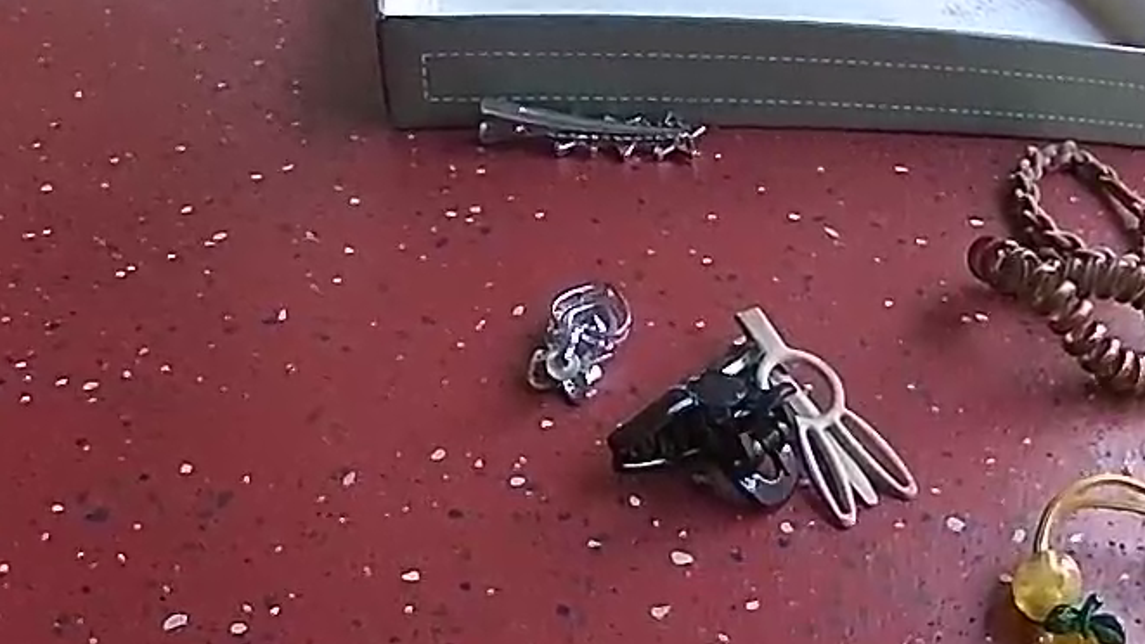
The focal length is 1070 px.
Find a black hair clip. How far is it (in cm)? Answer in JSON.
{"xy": [721, 426], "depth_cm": 20.2}
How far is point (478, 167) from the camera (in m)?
0.293
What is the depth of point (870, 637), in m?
0.182
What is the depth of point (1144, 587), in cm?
18.5
